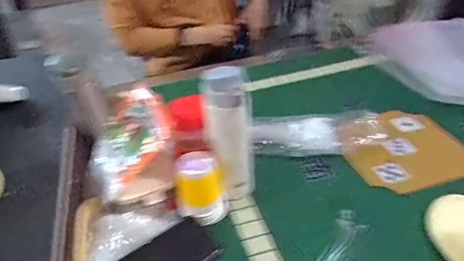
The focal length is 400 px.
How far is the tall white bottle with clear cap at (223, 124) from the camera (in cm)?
63.2
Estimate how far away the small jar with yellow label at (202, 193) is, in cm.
63.5
